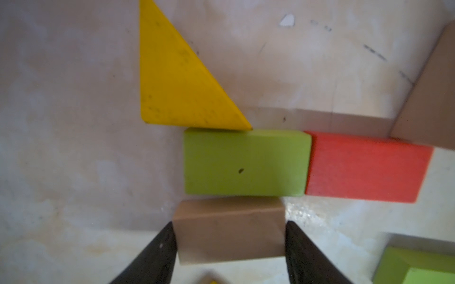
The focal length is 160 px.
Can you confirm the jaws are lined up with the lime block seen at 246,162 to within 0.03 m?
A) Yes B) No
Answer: B
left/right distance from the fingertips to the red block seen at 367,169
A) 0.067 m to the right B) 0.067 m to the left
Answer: A
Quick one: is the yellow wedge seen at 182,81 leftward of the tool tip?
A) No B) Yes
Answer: B
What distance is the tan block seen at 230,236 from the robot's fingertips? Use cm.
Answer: 1.6 cm
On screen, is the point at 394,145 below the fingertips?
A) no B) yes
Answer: A
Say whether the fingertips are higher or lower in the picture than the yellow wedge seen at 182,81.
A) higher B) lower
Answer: B
